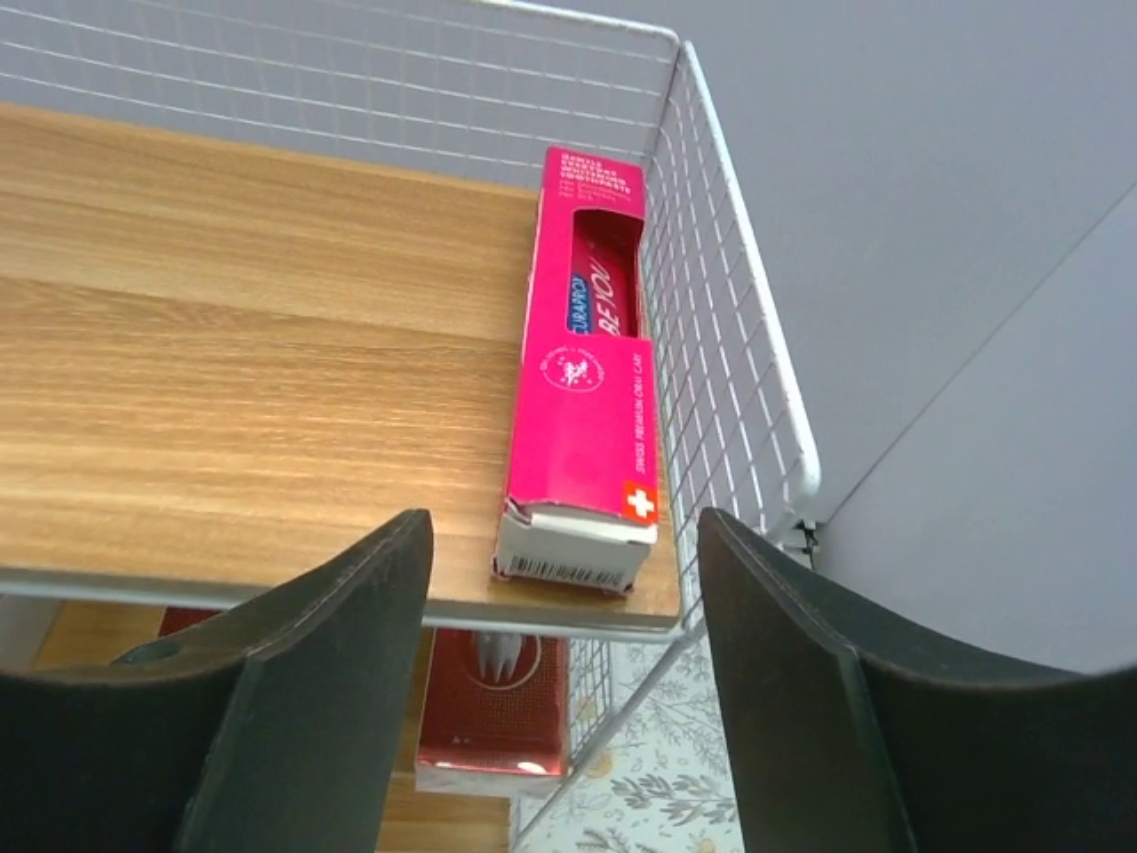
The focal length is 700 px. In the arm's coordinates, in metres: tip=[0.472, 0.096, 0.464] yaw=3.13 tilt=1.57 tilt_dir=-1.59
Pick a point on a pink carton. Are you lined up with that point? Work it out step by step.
Pink carton: at (581, 487)
Spot straight below the gripper: (553, 554)
Error right in the picture: about 0.005 m
Error up in the picture: about 0.010 m
Picture right, in the arm's axes = (cos(yaw), sin(yaw)) = (cos(3.13), sin(3.13)) = (-1.000, 0.012)
Picture up, in the arm's axes = (-sin(yaw), cos(yaw)) = (-0.012, -1.000)
Move = error right * picture right + error up * picture up = 0.005 * (-1.000, 0.012) + 0.010 * (-0.012, -1.000) = (-0.005, -0.010) m
Goal = tip + move = (0.472, 0.096) + (-0.005, -0.010) = (0.467, 0.086) m
Distance to move = sqrt((-0.005)^2 + (-0.010)^2) = 0.011 m
Lined up (within 0.02 m)? 0.011 < 0.02, so yes
